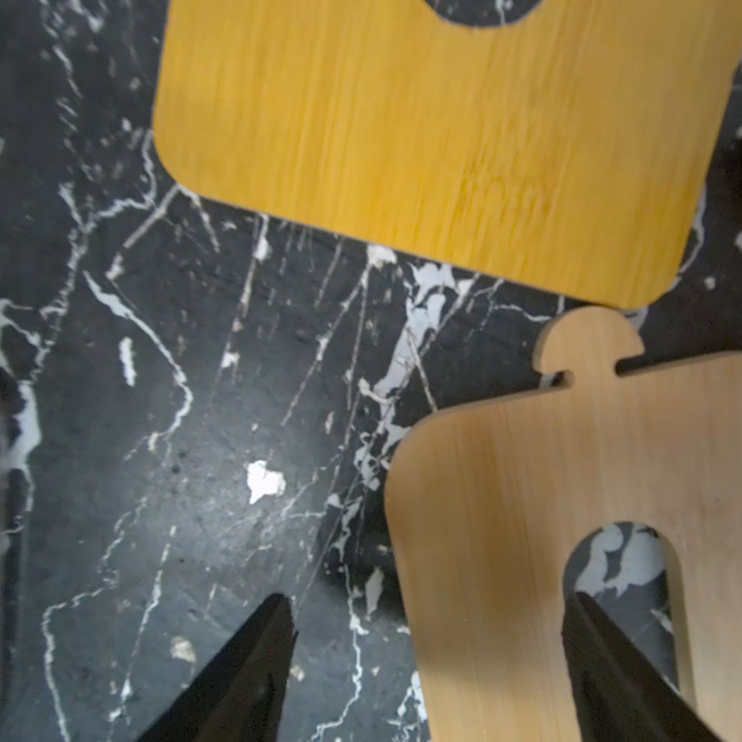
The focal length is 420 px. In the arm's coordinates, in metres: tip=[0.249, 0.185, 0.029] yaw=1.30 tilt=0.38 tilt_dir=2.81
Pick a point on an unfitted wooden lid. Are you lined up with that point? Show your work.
Unfitted wooden lid: pixel (655, 462)
Where the gripper would land: (431, 595)
Offset right in the image ≈ 0.054 m
Offset up in the image ≈ 0.031 m
Image right, in the arm's axes = (cos(yaw), sin(yaw)) = (cos(1.30), sin(1.30)) = (0.267, 0.964)
Image up, in the arm's axes = (-sin(yaw), cos(yaw)) = (-0.964, 0.267)
Move = offset right · image right + offset up · image up = 0.054 · (0.267, 0.964) + 0.031 · (-0.964, 0.267) = (-0.015, 0.060) m
New position = tip + move = (0.249, 0.185) + (-0.015, 0.060) = (0.234, 0.245) m
Distance to move = √((-0.015)² + 0.060²) = 0.062 m
Lined up (within 0.02 m)? 0.062 ≥ 0.02, so no
